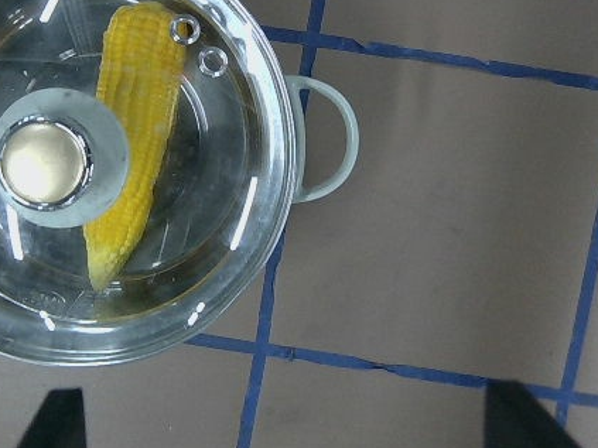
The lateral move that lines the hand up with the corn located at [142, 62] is 66 millimetres to the left.
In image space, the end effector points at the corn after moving up.
